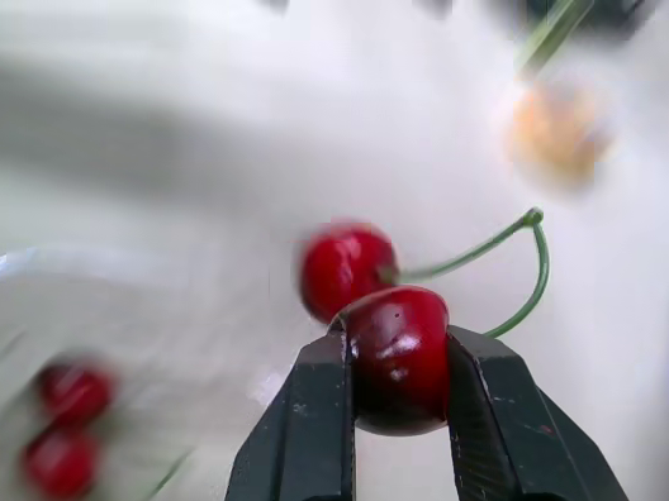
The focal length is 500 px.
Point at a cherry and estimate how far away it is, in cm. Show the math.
Pixel: (344, 258)
Opposite edges: (300, 290), (387, 238)
Span in the image = √((387 - 300)² + (290 - 238)²) = 101 px
Real span ≈ 2.4 cm
Depth = focal length × real span / span in the image = 500 × 2.4 / 101 = 11.9 cm
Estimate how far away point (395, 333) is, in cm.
8.9
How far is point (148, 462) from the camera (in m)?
0.216
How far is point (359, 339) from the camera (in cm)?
9.1
